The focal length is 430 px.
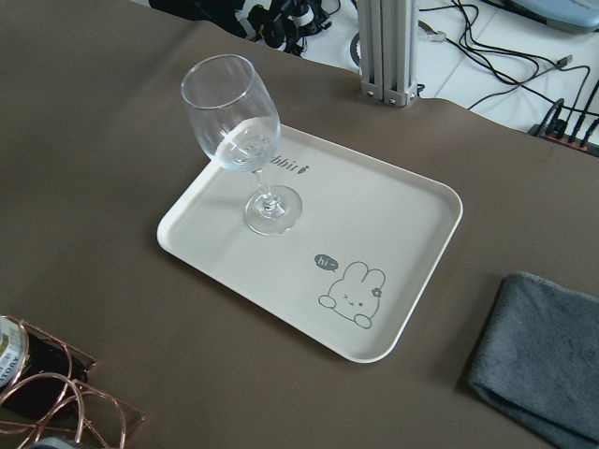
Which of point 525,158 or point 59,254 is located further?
point 59,254

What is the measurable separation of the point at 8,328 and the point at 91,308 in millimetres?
143

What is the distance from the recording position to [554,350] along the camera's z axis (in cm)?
38.0

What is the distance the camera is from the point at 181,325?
0.463 m

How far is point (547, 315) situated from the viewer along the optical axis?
395 millimetres

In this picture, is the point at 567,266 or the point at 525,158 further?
the point at 525,158

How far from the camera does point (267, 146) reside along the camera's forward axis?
1.259ft

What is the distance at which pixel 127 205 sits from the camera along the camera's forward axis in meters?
0.564

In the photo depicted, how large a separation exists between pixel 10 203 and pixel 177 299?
0.318 meters

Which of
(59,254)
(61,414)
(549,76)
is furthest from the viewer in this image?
(549,76)

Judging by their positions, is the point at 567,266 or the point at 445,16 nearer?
the point at 567,266

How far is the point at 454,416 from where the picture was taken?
0.374 meters

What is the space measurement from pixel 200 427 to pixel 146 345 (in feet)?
0.351

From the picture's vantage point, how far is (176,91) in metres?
0.666

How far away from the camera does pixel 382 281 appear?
0.448m

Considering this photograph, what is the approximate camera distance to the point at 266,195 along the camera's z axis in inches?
19.50

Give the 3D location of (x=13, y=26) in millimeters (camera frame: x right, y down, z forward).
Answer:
(-573, -392, 858)

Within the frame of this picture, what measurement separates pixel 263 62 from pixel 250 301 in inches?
15.22

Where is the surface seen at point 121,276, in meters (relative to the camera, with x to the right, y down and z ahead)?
(-0.211, 0.063, 0.509)

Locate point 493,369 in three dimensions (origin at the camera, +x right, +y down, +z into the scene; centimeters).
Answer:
(16.6, 12.6, 37.2)

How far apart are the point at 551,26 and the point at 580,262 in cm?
51.1

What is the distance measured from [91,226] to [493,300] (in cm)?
48.1

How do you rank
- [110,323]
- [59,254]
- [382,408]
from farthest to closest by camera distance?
[59,254], [110,323], [382,408]
